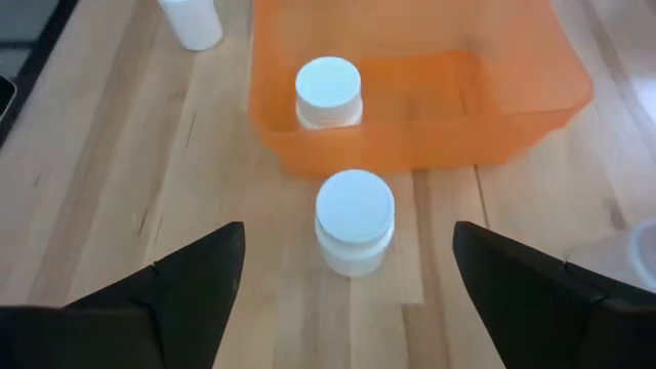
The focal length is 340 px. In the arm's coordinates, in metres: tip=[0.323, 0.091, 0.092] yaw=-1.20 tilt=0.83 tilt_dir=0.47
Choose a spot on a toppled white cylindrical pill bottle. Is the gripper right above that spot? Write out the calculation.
Toppled white cylindrical pill bottle: pixel (354, 219)
Spot straight below the gripper: (362, 292)
Gap right in the picture ≈ -0.002 m
Gap up in the picture ≈ 0.020 m
Picture right, in the arm's axes = (cos(yaw), sin(yaw)) = (cos(-1.20), sin(-1.20)) = (0.362, -0.932)
Picture up, in the arm's axes = (-sin(yaw), cos(yaw)) = (0.932, 0.362)
Move = gap right × picture right + gap up × picture up = -0.002 × (0.362, -0.932) + 0.020 × (0.932, 0.362) = (0.018, 0.009) m
Target = tip + move = (0.323, 0.091) + (0.018, 0.009) = (0.341, 0.100) m
Distance to move = √(0.018² + 0.009²) = 0.02012 m
Lined up (within 0.02 m)? 0.02012 ≥ 0.02, so no
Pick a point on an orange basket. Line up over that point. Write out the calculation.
Orange basket: pixel (477, 82)
Spot straight below the gripper: (362, 292)
Gap right in the picture ≈ 0.100 m
Gap up in the picture ≈ 0.160 m
Picture right, in the arm's axes = (cos(yaw), sin(yaw)) = (cos(-1.20), sin(-1.20)) = (0.362, -0.932)
Picture up, in the arm's axes = (-sin(yaw), cos(yaw)) = (0.932, 0.362)
Move = gap right × picture right + gap up × picture up = 0.100 × (0.362, -0.932) + 0.160 × (0.932, 0.362) = (0.185, -0.035) m
Target = tip + move = (0.323, 0.091) + (0.185, -0.035) = (0.508, 0.056) m
Distance to move = √(0.185² + (-0.035)²) = 0.188 m
Lined up before moving (within 0.02 m)? 0.188 ≥ 0.02, so no
